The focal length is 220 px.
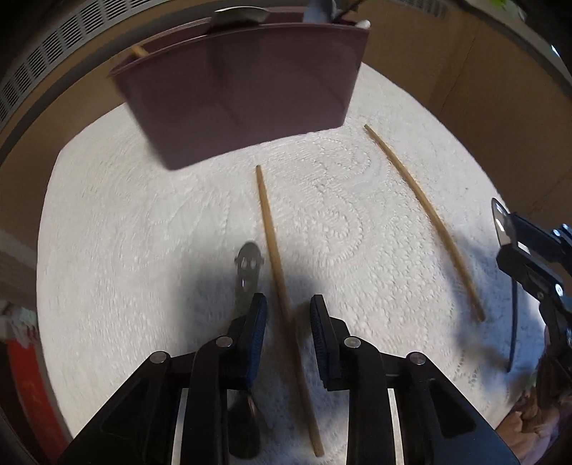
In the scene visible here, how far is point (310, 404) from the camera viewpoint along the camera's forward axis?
0.336 feet

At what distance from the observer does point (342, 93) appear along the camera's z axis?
0.494ft

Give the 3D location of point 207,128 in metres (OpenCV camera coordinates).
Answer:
(-0.059, -0.084, 0.141)

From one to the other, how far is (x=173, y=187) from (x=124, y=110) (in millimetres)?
223

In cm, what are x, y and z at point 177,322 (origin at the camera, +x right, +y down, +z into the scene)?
(-6.9, 5.1, 11.9)

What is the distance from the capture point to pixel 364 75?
0.246 meters

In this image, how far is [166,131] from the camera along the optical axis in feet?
0.416

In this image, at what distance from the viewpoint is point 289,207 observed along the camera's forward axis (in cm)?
15.2

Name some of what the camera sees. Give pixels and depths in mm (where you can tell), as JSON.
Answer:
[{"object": "black cable", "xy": [513, 329]}, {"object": "white lace cloth", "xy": [143, 233]}, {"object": "dark purple utensil bin", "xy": [243, 97], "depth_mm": 128}, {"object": "cut-out handle", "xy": [248, 272], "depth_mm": 133}]

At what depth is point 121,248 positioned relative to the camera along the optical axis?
136mm

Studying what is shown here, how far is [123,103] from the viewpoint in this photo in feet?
0.748

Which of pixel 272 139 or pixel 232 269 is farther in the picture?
pixel 272 139

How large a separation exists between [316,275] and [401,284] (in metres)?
0.059

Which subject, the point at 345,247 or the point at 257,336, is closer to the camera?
the point at 257,336

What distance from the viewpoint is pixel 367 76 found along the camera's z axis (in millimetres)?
246

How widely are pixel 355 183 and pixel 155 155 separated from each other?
18.4 centimetres

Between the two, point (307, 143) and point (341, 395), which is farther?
point (307, 143)

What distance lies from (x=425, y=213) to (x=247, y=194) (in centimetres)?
14.2
